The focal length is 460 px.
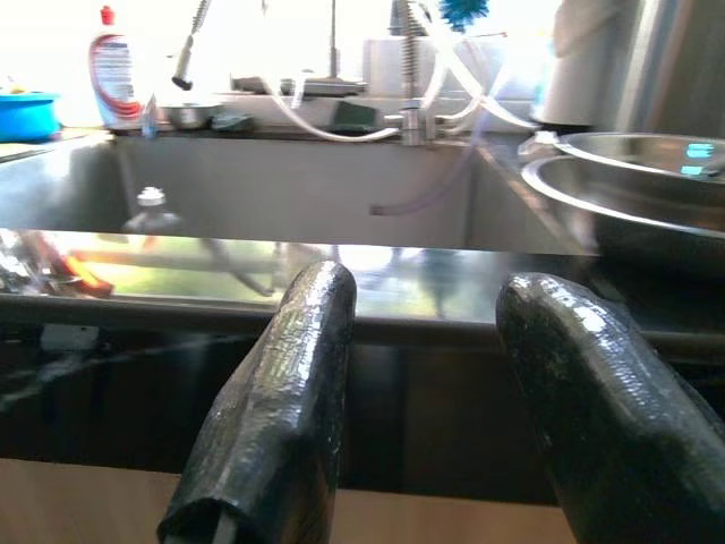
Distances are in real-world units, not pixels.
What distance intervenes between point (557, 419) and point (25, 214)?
0.540m

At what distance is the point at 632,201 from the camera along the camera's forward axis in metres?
0.206

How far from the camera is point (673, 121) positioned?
36.4cm

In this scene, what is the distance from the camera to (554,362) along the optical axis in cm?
7.4

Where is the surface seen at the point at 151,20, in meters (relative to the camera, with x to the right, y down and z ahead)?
(-0.262, -0.301, 0.561)

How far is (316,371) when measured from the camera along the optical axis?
6.4 cm

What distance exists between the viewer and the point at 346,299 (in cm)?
8.6

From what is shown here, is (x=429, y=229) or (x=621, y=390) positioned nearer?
(x=621, y=390)

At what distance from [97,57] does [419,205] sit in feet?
1.432

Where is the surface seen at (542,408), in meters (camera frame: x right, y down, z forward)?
(0.031, 0.025, 0.078)

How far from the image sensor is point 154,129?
0.587m

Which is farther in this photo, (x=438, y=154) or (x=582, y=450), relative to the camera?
(x=438, y=154)

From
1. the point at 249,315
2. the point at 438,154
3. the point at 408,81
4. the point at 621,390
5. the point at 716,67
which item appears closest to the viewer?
the point at 621,390

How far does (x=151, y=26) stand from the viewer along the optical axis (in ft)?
1.846

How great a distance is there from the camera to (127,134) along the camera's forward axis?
590mm

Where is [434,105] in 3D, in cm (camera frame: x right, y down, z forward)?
(8.9, -19.8, 56.9)

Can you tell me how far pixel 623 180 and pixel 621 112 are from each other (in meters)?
0.218

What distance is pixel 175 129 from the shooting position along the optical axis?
592mm

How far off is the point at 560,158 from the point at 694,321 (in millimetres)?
104

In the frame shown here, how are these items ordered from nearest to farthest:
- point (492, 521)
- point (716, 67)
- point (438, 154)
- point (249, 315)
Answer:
1. point (249, 315)
2. point (492, 521)
3. point (716, 67)
4. point (438, 154)

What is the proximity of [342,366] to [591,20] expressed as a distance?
1.569ft

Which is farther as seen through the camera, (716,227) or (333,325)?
(716,227)

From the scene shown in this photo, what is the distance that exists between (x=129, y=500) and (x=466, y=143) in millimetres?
459
